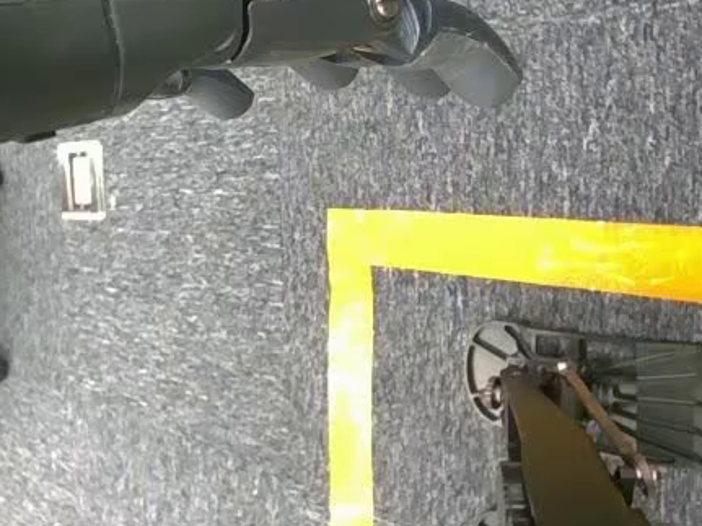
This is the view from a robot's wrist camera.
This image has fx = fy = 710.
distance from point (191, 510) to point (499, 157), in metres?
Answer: about 0.557 m
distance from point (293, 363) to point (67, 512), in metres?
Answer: about 0.486 m
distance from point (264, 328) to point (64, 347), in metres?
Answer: about 0.358 m
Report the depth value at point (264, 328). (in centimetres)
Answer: about 75.0 cm
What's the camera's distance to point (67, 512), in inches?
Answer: about 38.8 in
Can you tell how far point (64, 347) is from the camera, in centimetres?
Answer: about 94.6 cm
